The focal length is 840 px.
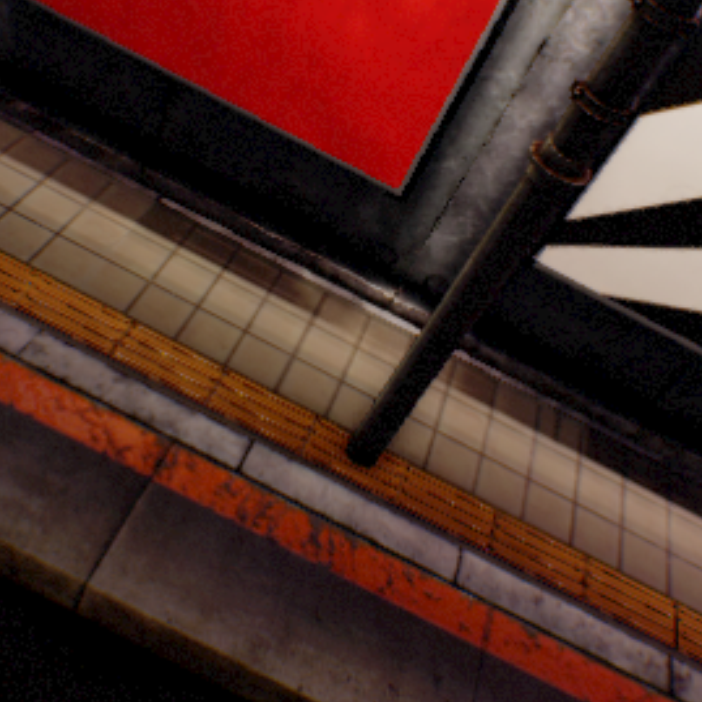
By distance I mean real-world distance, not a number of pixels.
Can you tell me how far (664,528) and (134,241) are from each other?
4040mm

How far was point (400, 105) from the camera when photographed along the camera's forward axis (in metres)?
4.33

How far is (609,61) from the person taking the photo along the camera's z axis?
3.10 meters

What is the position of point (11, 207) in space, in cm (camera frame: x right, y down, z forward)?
(-219, -96, 539)

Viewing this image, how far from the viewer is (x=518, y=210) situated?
3.65 m

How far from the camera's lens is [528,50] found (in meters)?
4.59

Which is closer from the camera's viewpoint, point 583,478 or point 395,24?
point 395,24

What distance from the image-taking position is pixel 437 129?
4.36m

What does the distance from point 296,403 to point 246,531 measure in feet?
2.97

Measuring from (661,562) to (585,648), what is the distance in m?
0.95

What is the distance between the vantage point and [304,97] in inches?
176

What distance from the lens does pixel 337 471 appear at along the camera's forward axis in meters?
5.09

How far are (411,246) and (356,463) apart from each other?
5.19 feet

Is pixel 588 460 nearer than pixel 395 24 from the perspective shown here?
No

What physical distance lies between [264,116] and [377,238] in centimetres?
147

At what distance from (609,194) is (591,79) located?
123 cm

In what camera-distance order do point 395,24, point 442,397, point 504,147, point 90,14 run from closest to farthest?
1. point 395,24
2. point 90,14
3. point 504,147
4. point 442,397

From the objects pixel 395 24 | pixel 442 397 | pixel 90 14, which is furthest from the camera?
pixel 442 397

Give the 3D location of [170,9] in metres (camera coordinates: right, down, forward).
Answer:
(-0.98, -1.87, 4.35)

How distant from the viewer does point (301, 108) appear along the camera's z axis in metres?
4.52

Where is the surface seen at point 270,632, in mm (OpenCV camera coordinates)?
(-390, 1347, 4395)

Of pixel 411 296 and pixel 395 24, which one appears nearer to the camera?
pixel 395 24

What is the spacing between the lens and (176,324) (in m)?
5.31
